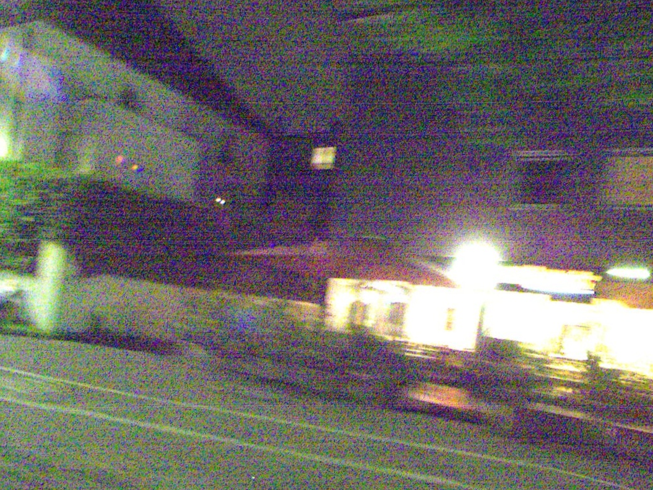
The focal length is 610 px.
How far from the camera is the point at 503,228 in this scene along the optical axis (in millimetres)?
14687

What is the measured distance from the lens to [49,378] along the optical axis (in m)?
8.37

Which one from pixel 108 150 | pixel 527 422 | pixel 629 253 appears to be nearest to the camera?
pixel 527 422

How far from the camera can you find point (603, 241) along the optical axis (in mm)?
13304

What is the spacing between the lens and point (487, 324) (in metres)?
14.4

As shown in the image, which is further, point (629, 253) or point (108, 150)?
point (108, 150)

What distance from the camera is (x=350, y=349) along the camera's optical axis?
35.2ft

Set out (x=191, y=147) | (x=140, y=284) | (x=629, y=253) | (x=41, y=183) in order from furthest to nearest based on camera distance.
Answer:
(x=191, y=147), (x=140, y=284), (x=41, y=183), (x=629, y=253)

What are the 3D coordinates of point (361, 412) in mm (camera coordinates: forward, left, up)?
(9118, -534, -2448)

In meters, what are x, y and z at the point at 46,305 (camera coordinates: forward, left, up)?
(13.60, 6.05, -1.28)

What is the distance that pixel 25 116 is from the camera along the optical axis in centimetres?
1756

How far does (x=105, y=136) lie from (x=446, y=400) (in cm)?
1227

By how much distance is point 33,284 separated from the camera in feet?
45.5

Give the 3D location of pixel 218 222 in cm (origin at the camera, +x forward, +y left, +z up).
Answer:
(1712, 292, 57)

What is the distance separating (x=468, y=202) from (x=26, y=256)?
34.1 ft

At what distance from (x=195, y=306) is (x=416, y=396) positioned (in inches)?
223

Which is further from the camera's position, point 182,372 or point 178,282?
point 178,282

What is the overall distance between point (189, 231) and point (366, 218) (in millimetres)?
4749

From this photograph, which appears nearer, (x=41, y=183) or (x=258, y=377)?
(x=258, y=377)

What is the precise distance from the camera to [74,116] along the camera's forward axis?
1858cm

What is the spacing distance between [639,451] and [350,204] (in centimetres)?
1074

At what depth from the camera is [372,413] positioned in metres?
9.13

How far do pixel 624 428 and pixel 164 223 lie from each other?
37.6 feet
